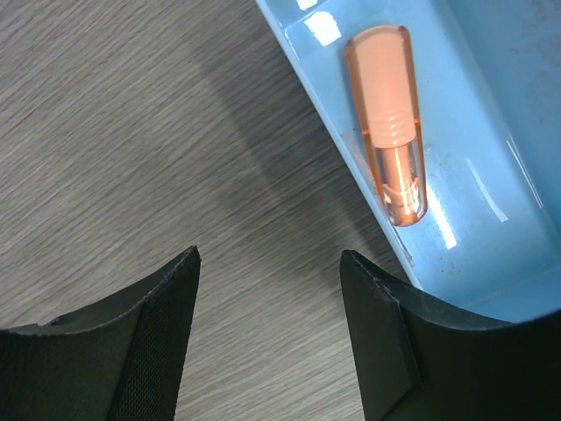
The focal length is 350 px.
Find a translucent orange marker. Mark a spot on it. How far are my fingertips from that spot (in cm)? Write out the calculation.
Where the fingertips would meet: pixel (273, 254), depth ~ 14.9 cm
Translucent orange marker: pixel (379, 54), depth ~ 14.0 cm
Forward = object depth - fingertip depth = 14.0 - 14.9 = -0.9 cm
Right of the fingertips ~ 4.3 cm
Down from the fingertips ~ -8.3 cm
Distance = sqrt(forward**2 + right**2 + down**2) = sqrt((-0.9)**2 + 4.3**2 + (-8.3)**2) = 9.4 cm
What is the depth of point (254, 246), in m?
0.176
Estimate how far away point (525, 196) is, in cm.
15.7
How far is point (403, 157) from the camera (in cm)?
14.7
